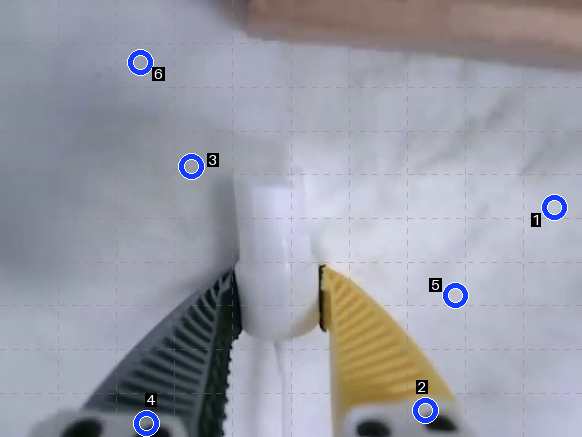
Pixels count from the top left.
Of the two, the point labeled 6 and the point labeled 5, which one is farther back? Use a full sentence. Of the point labeled 6 and the point labeled 5, the one with the larger depth is the point labeled 5.
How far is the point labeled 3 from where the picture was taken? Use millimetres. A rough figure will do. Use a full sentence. Along the camera's viewing axis, the point labeled 3 is 118mm out.
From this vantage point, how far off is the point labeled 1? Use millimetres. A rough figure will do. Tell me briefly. The point labeled 1 appears at a camera distance of 128mm.
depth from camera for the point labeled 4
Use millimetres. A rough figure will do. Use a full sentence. The z-distance from the camera to the point labeled 4 is 76mm.
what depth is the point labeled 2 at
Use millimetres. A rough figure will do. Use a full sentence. The point labeled 2 has a depth from the camera of 81mm.
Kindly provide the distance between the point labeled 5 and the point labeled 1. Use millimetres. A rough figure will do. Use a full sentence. The distance from the point labeled 5 to the point labeled 1 is 41mm.
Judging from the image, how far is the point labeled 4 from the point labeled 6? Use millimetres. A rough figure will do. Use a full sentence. The segment joining the point labeled 4 and the point labeled 6 has a length of 85mm.
